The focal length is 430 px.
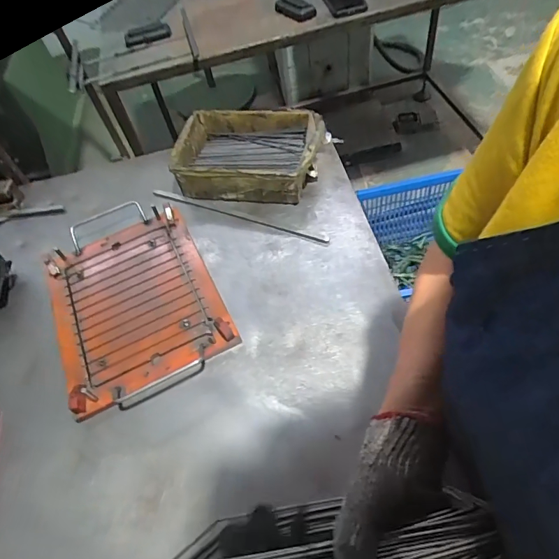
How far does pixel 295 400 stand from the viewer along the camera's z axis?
56.9 centimetres

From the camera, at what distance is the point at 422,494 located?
31.4 centimetres

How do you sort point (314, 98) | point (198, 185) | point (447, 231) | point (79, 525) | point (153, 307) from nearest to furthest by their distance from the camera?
point (447, 231), point (79, 525), point (153, 307), point (198, 185), point (314, 98)

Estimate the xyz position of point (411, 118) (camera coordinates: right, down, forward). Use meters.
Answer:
(0.581, -0.710, 1.883)

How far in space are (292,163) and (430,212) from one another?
34.44 inches

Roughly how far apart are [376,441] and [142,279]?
1.636 feet

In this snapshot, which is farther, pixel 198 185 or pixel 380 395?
pixel 198 185

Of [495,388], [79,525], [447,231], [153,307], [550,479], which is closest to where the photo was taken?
[550,479]

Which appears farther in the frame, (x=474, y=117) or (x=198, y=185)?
(x=474, y=117)

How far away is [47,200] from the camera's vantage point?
0.885m

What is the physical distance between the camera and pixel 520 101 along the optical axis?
0.822 ft

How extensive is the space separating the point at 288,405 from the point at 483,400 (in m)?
0.347

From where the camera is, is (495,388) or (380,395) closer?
(495,388)

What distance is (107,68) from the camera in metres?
1.020

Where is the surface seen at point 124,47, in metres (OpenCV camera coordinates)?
(-0.369, -0.550, 1.015)

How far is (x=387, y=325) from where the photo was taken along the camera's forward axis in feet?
2.030

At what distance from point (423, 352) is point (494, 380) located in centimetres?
11.9

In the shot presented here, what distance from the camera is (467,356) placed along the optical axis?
263 millimetres

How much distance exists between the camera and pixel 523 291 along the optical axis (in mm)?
221

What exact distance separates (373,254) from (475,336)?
0.442m

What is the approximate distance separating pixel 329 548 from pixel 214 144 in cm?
74.9

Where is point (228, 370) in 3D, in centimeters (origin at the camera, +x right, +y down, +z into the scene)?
(-7.2, 12.9, 60.4)

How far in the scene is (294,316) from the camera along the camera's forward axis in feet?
2.105
